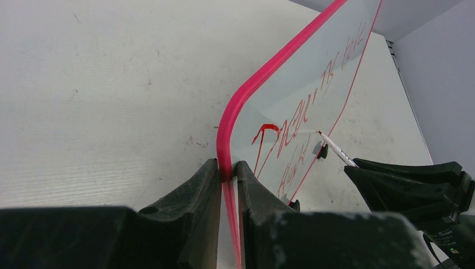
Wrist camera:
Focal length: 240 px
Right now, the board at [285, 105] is 6.5 centimetres from the gripper tips.
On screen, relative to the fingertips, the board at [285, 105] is higher.
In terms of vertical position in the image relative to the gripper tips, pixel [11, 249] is further down.
